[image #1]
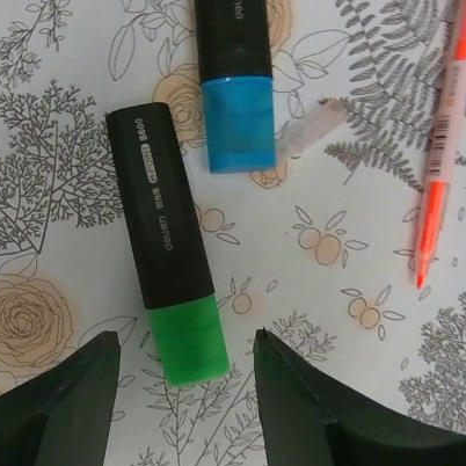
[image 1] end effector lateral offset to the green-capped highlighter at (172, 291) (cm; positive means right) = -0.5
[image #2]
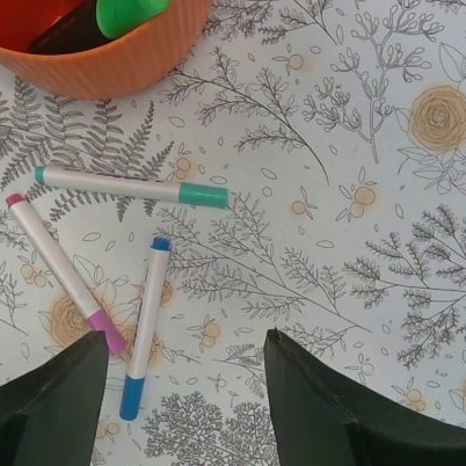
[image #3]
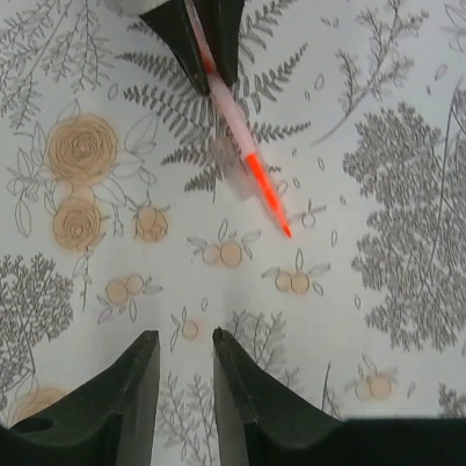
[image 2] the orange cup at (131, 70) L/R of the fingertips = left
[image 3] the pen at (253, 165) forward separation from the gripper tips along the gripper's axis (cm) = 10.7
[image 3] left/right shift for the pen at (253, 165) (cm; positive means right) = 3.2
